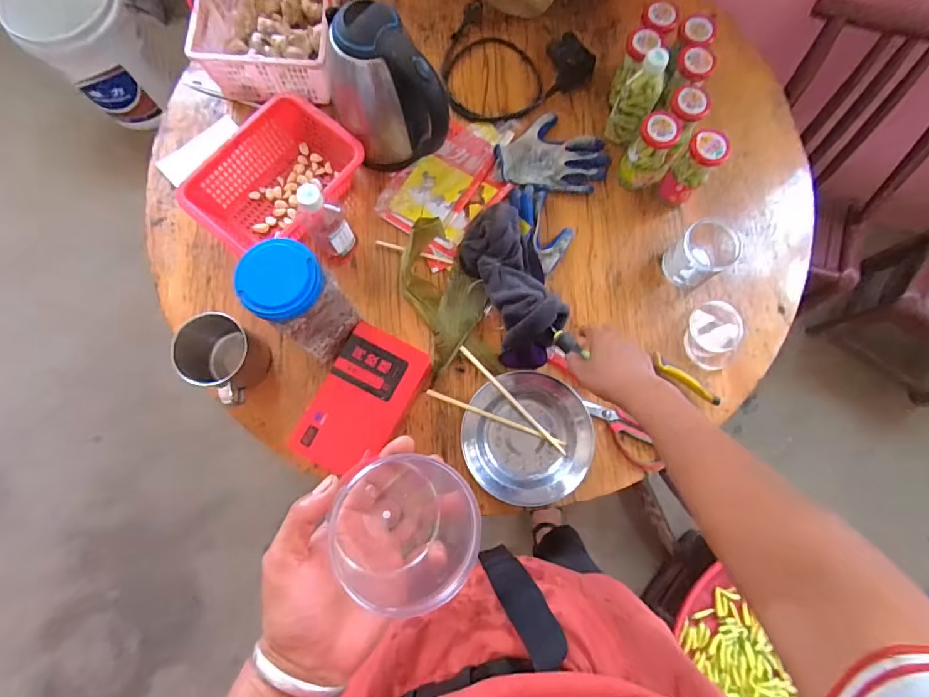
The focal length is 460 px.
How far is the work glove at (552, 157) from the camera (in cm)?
77.3
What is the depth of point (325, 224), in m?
0.650
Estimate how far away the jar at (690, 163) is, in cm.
71.1
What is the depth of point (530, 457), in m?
0.655
